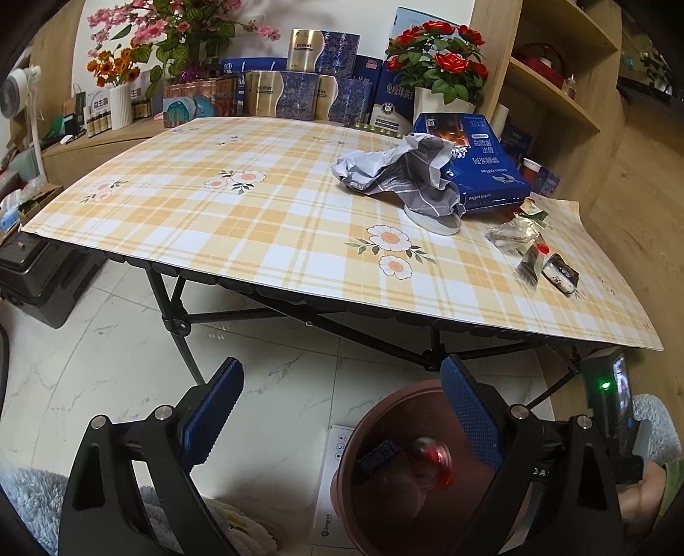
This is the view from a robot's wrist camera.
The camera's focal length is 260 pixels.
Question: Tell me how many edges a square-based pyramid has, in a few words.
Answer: Eight edges

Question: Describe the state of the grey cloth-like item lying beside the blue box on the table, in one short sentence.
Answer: It is crumpled.

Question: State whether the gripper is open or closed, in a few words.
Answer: It is open.

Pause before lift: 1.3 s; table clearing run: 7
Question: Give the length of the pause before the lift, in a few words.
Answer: 1.3 s

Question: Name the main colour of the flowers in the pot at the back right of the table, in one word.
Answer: Red

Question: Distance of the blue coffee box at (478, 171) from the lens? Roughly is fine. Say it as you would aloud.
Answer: Twenty-nine centimetres.

